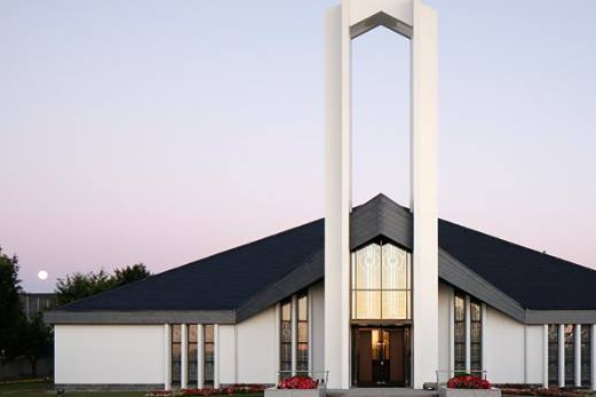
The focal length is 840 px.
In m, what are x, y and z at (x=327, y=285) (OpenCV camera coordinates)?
(0.99, 2.83, 27.55)

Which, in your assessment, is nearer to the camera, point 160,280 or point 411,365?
point 411,365

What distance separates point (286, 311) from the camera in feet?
109

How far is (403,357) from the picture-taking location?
32566 mm

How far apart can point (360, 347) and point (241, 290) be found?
17.5ft

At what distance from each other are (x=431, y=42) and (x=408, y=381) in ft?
43.1

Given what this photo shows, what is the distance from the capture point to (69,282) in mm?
60991

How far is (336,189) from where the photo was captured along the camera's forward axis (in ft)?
89.9

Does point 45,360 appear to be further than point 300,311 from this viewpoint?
Yes

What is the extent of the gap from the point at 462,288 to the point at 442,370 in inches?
124

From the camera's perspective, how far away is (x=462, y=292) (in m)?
32.3

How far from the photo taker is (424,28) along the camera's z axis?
27221mm

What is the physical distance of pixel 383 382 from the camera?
32.7 meters

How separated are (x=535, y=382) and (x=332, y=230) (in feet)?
36.1

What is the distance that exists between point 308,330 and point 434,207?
8.62 meters

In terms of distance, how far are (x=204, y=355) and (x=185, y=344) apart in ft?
2.65

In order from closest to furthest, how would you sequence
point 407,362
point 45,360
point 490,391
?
point 490,391, point 407,362, point 45,360

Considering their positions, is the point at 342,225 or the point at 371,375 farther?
the point at 371,375

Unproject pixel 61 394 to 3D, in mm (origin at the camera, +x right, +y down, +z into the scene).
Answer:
(-8791, 7291, 32649)

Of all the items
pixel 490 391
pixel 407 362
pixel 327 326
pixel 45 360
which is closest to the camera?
pixel 490 391

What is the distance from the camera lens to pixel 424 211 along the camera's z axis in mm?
27076

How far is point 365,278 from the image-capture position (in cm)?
3076

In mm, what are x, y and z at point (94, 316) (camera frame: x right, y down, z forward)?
(-7747, 4495, 33227)
